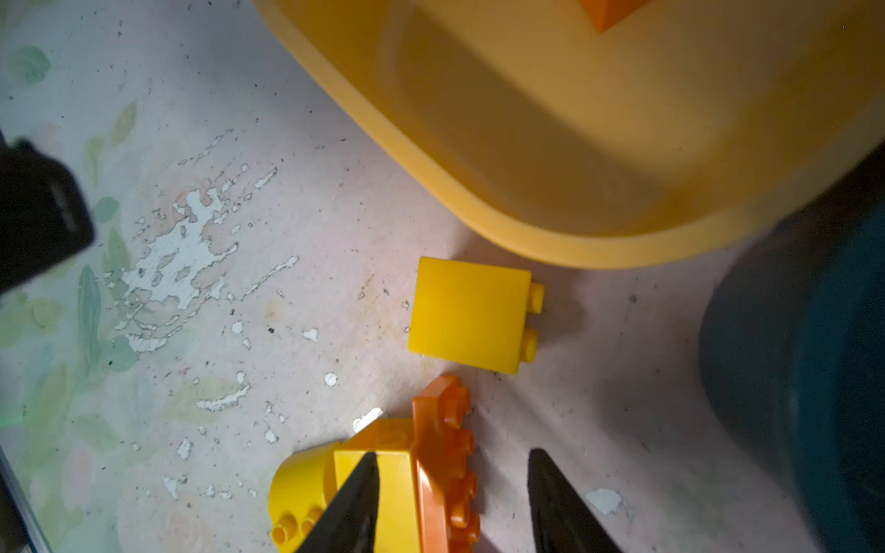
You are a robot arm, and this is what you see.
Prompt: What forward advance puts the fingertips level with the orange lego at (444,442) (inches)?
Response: About 0.5 in.

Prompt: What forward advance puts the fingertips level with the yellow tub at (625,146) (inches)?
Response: About 2.6 in.

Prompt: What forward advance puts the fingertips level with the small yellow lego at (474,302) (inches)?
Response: About 1.2 in.

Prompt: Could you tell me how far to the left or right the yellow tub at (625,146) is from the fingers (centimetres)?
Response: About 6.9 cm right.

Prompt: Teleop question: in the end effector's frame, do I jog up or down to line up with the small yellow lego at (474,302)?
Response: Go up.

